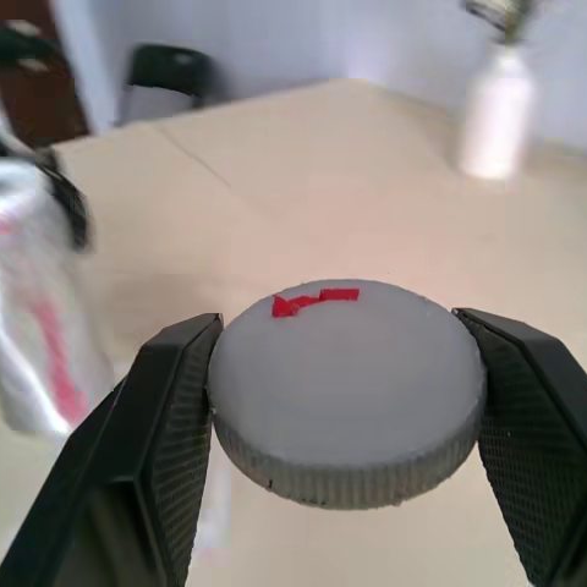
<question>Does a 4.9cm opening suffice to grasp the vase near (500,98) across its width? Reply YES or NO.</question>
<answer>NO</answer>
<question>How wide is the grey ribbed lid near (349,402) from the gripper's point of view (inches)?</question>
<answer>I'd say 1.8in.</answer>
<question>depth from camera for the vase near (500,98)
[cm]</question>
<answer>The depth is 53.8cm.</answer>
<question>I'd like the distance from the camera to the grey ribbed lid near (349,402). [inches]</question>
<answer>I'd estimate 3.0in.</answer>
